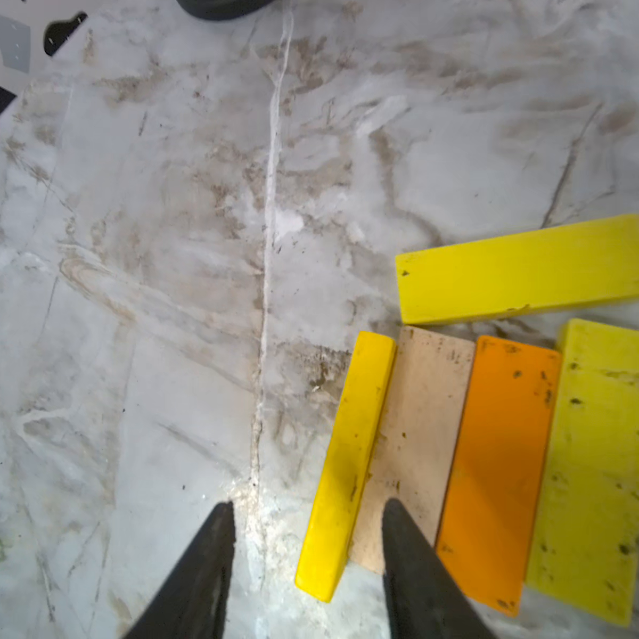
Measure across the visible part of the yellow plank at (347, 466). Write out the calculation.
Actual span ≈ 1.6 cm
Edge pixels: (324, 461), (366, 471)
Span in pixels = √((366 - 324)² + (471 - 461)²) = 43 px
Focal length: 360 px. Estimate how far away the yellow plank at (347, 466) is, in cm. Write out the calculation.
Distance from the camera = focal length · actual span / span in pixels = 360 · 1.6 / 43 = 13.4 cm
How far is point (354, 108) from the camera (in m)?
0.195
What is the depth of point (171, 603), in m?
0.063
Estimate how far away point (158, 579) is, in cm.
17.3
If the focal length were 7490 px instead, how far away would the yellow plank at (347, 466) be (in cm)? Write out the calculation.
Distance from the camera = focal length · actual span / span in pixels = 7490 · 1.6 / 43 = 278.7 cm
